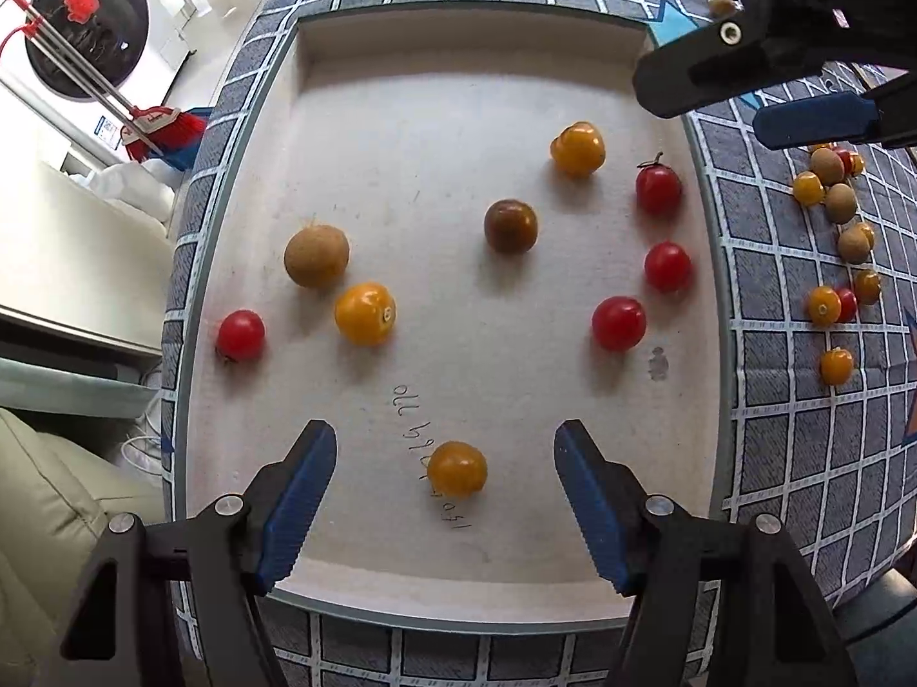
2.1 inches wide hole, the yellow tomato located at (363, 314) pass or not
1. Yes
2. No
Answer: 1
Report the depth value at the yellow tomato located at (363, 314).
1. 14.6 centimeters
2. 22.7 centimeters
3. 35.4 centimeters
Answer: 1
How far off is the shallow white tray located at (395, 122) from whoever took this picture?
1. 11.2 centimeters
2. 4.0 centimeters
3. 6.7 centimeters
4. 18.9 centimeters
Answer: 4
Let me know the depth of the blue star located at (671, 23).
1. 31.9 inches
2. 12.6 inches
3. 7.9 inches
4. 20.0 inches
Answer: 3
